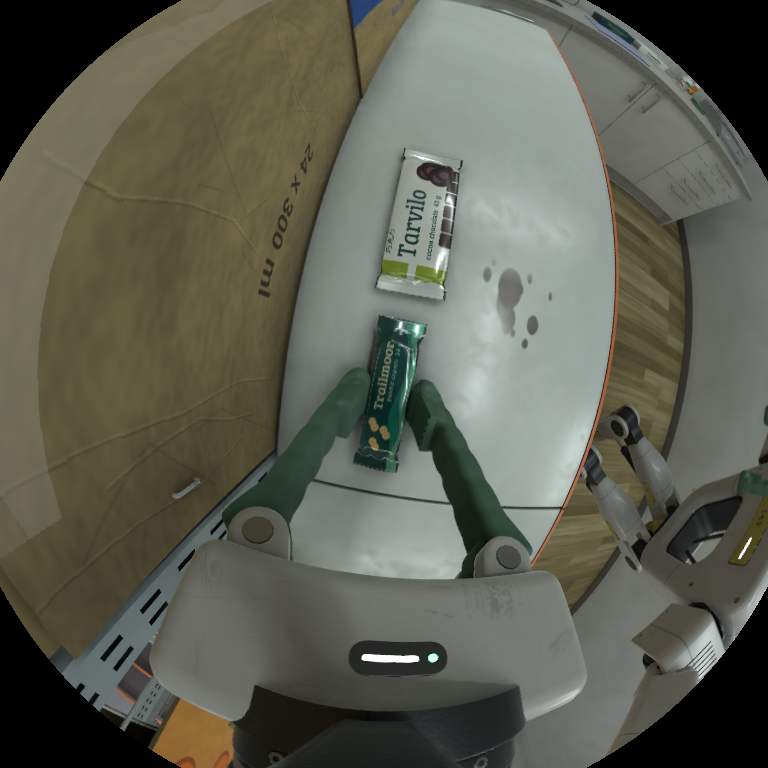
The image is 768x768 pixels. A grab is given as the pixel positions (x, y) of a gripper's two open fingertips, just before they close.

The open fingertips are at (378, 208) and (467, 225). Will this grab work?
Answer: Yes

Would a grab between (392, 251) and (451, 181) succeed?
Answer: No

